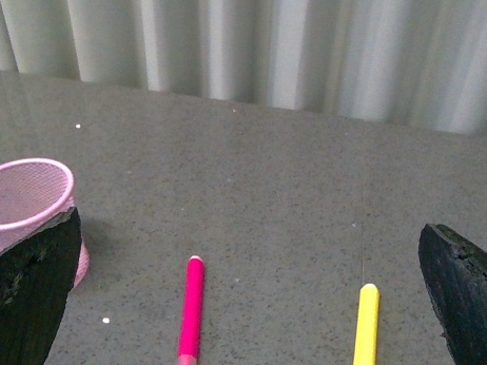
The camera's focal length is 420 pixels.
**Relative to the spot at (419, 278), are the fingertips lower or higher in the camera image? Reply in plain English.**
In the camera image, the fingertips appear higher than the spot at (419, 278).

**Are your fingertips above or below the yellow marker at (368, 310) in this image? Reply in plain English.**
In the image, the fingertips are above the yellow marker at (368, 310).

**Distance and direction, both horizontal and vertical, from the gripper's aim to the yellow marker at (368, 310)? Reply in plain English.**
Move 117 millimetres right and 229 millimetres down.

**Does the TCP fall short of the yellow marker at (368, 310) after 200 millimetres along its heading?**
no

